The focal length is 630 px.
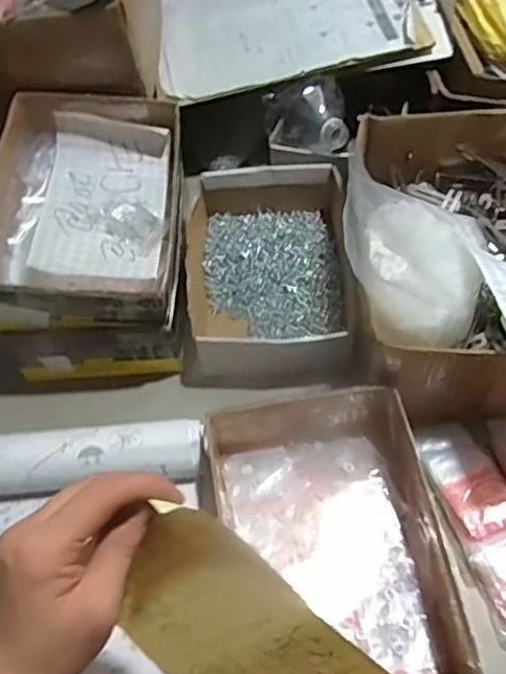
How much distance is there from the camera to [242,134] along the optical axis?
0.770 m

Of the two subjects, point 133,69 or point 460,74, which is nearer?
point 133,69

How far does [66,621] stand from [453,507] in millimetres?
355

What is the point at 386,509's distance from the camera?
550 millimetres

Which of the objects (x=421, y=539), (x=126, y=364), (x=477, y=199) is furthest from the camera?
(x=477, y=199)

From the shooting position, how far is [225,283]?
71.3cm

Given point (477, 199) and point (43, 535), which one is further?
point (477, 199)

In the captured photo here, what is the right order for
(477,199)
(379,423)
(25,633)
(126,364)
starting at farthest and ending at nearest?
(477,199), (126,364), (379,423), (25,633)

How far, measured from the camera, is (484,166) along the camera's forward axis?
28.73 inches

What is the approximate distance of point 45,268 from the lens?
2.005 feet

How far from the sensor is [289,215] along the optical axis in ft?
2.523

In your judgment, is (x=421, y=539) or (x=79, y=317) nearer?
(x=421, y=539)

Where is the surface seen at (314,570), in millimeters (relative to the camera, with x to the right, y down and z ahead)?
(52, 195, 515)

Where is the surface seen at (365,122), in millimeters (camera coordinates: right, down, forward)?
(120, -227, 689)

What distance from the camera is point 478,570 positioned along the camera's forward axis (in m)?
0.517

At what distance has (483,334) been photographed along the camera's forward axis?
62.9 centimetres

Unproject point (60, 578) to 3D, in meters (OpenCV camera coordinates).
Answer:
(-0.094, 0.118, 0.304)

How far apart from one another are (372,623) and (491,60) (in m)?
0.659

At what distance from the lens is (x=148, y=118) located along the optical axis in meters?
0.689

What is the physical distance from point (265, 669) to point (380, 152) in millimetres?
553

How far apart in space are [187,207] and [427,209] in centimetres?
26.4

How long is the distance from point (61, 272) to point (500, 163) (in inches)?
19.90

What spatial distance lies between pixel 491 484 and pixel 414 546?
0.090 m
